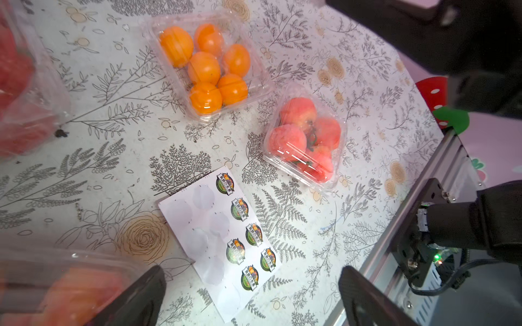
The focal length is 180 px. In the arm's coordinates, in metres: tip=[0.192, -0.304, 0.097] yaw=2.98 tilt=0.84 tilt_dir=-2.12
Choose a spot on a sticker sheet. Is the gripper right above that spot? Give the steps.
Sticker sheet: pixel (209, 214)
Going straight down, the gripper lands at: (218, 252)
Gap right in the image ≈ -0.010 m
Gap up in the image ≈ 0.032 m
Image right, in the arm's axes = (cos(yaw), sin(yaw)) = (cos(2.98), sin(2.98)) = (-0.987, 0.161)
Image up, in the arm's axes = (-sin(yaw), cos(yaw)) = (-0.161, -0.987)
Move = gap right * image right + gap up * image up = -0.010 * (-0.987, 0.161) + 0.032 * (-0.161, -0.987) = (0.005, -0.033) m
Target = tip + move = (0.192, -0.304) + (0.005, -0.033) = (0.197, -0.337) m
Length of the move = sqrt(0.005^2 + (-0.033)^2) = 0.033 m
Lined up (within 0.02 m)? 0.033 >= 0.02, so no
